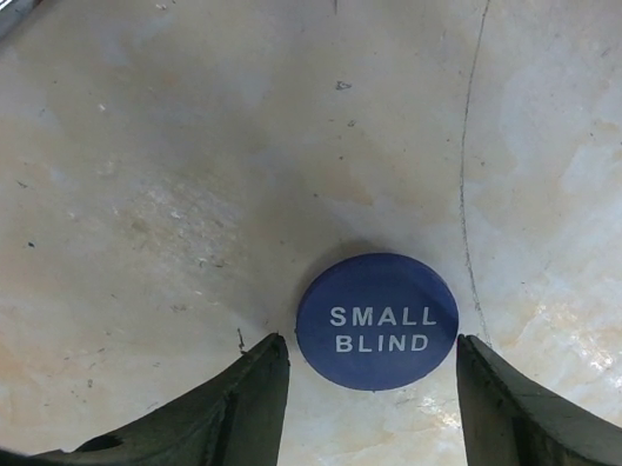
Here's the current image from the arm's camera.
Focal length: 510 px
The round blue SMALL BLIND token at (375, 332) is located 0.3 in from the end effector's fingertips.
